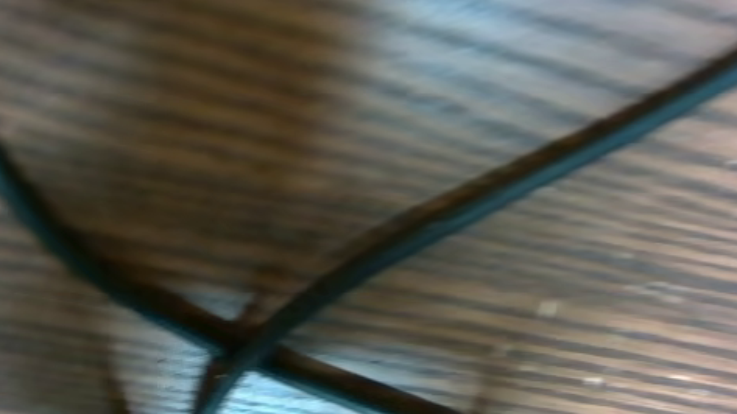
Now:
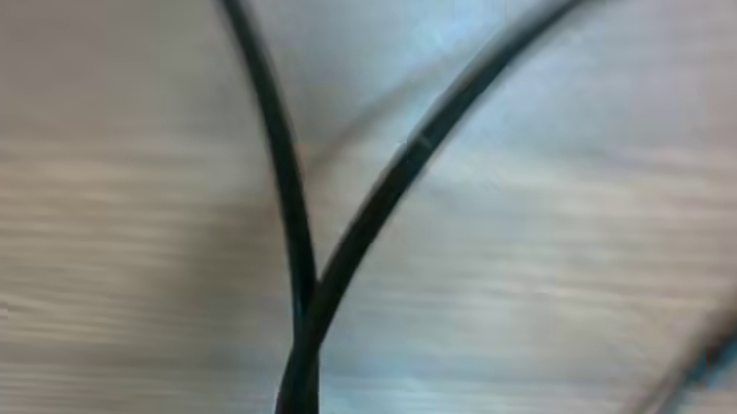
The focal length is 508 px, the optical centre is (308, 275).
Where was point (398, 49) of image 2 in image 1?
out of view
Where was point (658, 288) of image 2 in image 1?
out of view
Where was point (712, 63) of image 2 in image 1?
out of view
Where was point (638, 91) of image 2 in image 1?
out of view
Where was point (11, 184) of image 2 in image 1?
out of view
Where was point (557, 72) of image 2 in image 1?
out of view
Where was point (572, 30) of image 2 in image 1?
out of view
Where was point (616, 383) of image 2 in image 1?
out of view
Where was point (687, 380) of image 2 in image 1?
out of view
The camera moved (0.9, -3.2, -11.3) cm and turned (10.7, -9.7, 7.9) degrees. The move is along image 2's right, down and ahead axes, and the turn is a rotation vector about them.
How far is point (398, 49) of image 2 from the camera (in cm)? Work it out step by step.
Match in image 1: out of view, so can't triangulate
Depth ≈ 16.4 cm
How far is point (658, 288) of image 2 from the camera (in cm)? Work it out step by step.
Match in image 1: out of view, so can't triangulate
Depth ≈ 17.5 cm
